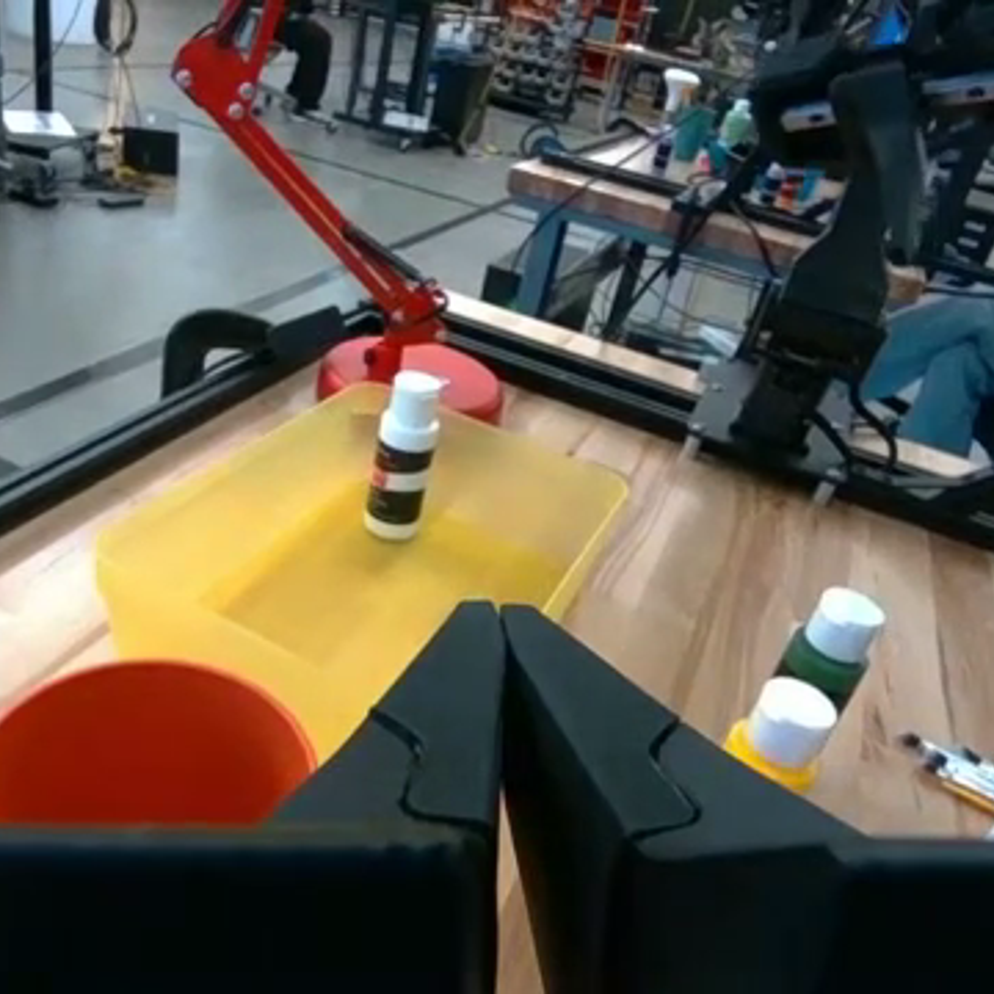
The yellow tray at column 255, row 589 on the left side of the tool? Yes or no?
yes
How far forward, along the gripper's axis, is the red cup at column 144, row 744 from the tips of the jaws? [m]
Still 0.128 m.
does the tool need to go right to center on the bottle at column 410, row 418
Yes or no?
no
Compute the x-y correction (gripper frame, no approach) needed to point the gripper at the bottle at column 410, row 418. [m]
Move 0.013 m to the left and 0.070 m down.
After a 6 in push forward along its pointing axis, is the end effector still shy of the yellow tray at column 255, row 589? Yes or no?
yes
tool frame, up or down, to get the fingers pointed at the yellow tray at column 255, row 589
Move the gripper down.
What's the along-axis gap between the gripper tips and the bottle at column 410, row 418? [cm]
About 39.2 cm, forward only.
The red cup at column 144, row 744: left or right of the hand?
Pretty sure it's left.
